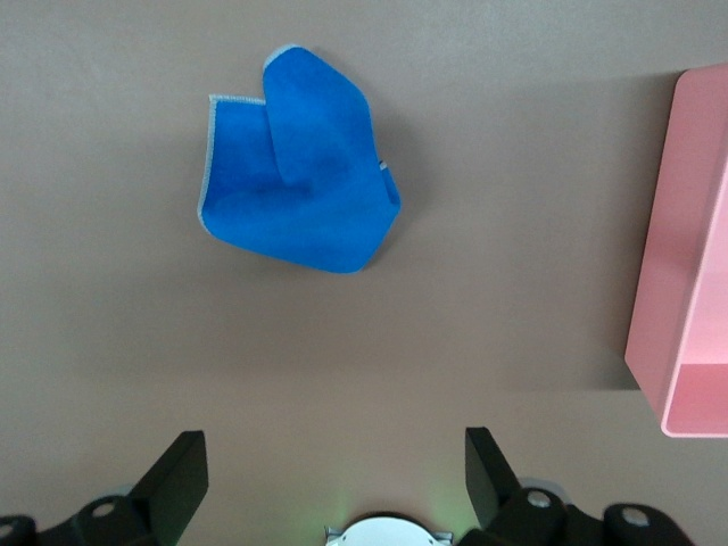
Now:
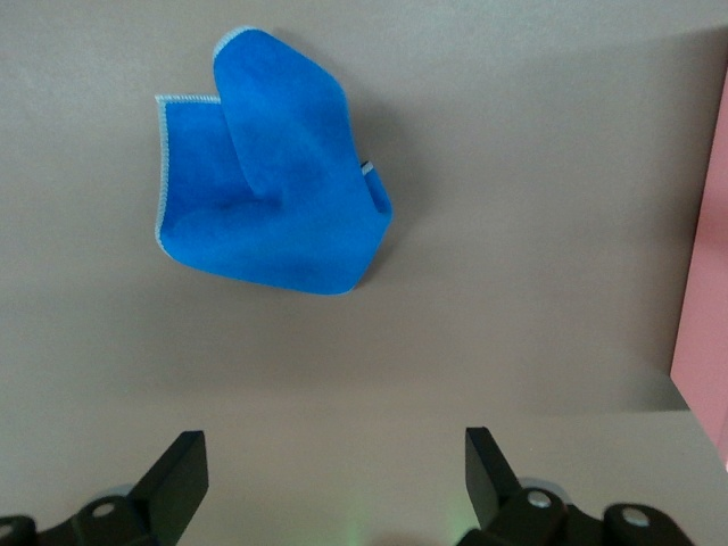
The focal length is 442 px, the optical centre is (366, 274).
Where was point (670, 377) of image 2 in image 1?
[624, 359]
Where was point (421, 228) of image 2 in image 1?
[423, 220]
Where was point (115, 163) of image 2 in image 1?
[164, 149]
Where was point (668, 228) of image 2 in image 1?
[625, 231]
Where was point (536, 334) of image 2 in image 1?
[514, 317]
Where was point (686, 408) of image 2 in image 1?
[637, 388]
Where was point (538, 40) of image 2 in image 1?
[527, 72]
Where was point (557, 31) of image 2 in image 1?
[542, 66]
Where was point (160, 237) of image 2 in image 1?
[202, 214]
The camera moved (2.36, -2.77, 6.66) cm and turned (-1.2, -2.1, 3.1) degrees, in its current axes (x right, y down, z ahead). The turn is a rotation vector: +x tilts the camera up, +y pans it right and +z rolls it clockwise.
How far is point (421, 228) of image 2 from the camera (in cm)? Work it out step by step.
Same point in image 1: (423, 220)
Lens distortion: small
With the camera's turn undone = (423, 220) rotated by (1.2, 2.1, -3.1) degrees = (436, 207)
Disparity in y = 207 - 228 = -21 px
Pixels from centre = 207 - 274 = -67 px
Depth = (focal length · move down - pixels from centre · move ahead) / disparity = (442 · (-2.77) - (-67) · 6.66) / (-21) = (-1224.34 - (-446.22)) / (-21) = -778.12 / (-21) = 37.1 cm
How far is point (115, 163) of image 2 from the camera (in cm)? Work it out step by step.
Same point in image 1: (164, 149)
Lens distortion: small
With the camera's turn undone = (164, 149) rotated by (1.2, 2.1, -3.1) degrees = (176, 152)
Disparity in x = 176 - 115 = 61 px
Pixels from centre = 176 - 366 = -190 px
Depth = (focal length · move right - pixels from centre · move ahead) / disparity = (442 · 2.36 - (-190) · 6.66) / 61 = (1043.12 - (-1265.4)) / 61 = 2308.52 / 61 = 37.8 cm
